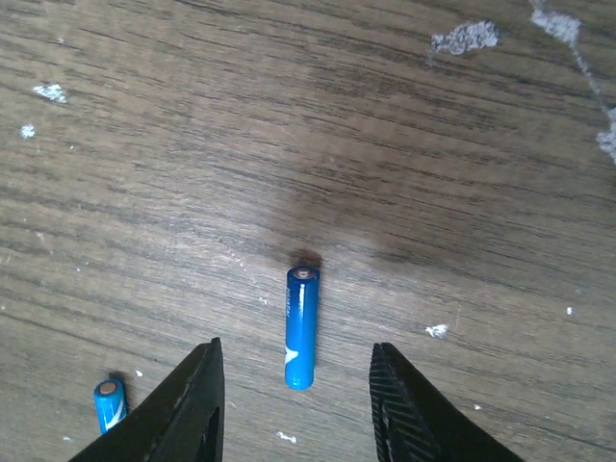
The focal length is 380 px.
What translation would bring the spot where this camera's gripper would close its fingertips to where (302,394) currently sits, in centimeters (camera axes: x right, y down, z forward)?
(-0.3, 2.7, 4.6)

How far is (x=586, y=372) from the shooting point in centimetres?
11.9

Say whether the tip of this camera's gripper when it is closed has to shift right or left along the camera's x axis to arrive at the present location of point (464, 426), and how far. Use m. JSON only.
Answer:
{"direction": "right", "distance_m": 0.022}

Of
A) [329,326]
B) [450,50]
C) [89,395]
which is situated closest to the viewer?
[450,50]

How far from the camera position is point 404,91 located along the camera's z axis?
0.319ft

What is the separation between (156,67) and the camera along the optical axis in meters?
0.105

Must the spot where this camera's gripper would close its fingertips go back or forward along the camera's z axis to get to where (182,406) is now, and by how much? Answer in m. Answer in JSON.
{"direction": "back", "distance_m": 0.031}

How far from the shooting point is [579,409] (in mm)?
125

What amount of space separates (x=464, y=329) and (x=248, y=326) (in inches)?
2.85

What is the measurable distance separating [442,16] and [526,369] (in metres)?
0.110

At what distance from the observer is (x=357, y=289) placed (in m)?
0.121

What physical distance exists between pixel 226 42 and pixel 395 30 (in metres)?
0.044

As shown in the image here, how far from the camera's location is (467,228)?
0.354 feet

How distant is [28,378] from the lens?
16.2 centimetres

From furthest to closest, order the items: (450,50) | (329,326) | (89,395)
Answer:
1. (89,395)
2. (329,326)
3. (450,50)

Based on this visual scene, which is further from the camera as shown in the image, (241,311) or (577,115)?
(241,311)

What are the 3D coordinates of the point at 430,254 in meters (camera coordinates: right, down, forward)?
(0.037, 0.007, 0.113)

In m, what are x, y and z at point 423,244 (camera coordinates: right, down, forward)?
(0.035, 0.004, 0.112)

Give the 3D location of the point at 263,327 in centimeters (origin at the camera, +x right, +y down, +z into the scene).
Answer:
(-1.5, 3.4, 13.2)

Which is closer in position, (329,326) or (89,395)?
(329,326)

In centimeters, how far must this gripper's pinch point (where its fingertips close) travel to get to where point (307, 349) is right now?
2.7

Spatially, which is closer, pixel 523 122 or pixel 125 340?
pixel 523 122

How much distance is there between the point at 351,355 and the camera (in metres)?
0.131

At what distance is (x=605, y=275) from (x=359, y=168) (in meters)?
0.077

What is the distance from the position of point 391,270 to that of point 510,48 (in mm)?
67

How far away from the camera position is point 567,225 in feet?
0.339

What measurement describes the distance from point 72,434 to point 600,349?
21.5cm
